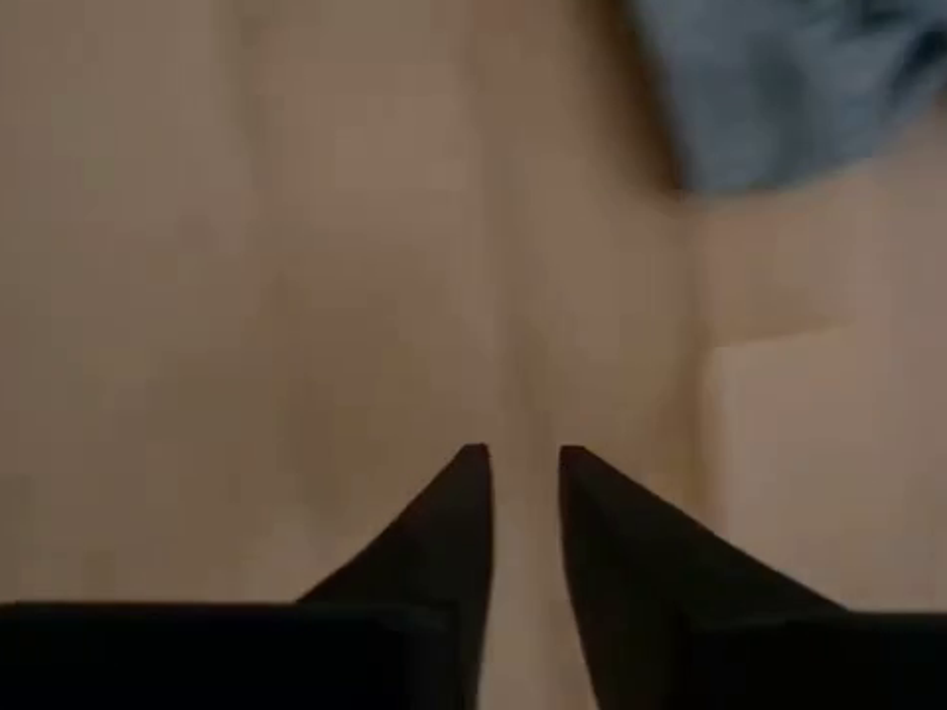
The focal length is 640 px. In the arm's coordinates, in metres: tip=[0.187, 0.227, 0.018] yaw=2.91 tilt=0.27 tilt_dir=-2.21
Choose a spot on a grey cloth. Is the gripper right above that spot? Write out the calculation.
Grey cloth: at (798, 77)
Going straight down, the gripper lands at: (502, 433)
Error right in the picture ≈ 0.064 m
Error up in the picture ≈ 0.076 m
Picture right, in the arm's axes = (cos(yaw), sin(yaw)) = (cos(2.91), sin(2.91)) = (-0.973, 0.230)
Picture up, in the arm's axes = (-sin(yaw), cos(yaw)) = (-0.230, -0.973)
Move = error right × picture right + error up × picture up = 0.064 × (-0.973, 0.230) + 0.076 × (-0.230, -0.973) = (-0.080, -0.059) m
Target = tip + move = (0.187, 0.227) + (-0.080, -0.059) = (0.107, 0.168) m
Distance to move = √((-0.080)² + (-0.059)²) = 0.099 m
Lined up (within 0.02 m)? 0.099 ≥ 0.02, so no
